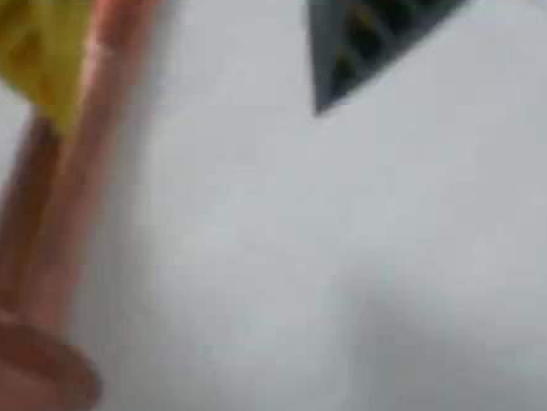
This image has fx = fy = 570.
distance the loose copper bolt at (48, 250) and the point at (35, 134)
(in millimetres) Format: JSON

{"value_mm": 27}

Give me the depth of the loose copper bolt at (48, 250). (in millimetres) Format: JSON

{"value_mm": 128}

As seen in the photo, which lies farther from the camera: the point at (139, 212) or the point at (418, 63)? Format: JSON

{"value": "point at (139, 212)"}

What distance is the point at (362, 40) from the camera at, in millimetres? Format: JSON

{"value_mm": 79}

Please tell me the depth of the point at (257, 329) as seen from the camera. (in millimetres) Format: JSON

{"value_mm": 168}

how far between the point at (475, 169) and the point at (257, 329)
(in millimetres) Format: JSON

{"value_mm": 76}

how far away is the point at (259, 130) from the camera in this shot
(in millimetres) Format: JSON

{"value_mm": 147}

